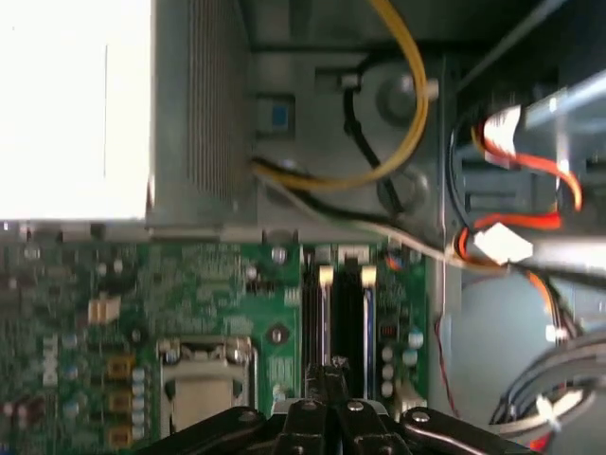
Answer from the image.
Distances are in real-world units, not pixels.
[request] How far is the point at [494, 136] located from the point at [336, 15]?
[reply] Close to 9.3 centimeters.
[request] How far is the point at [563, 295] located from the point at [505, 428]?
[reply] Close to 6.7 centimeters.
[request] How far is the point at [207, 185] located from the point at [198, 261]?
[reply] Close to 11.2 centimeters.
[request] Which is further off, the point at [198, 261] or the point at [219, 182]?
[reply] The point at [198, 261], I'd say.
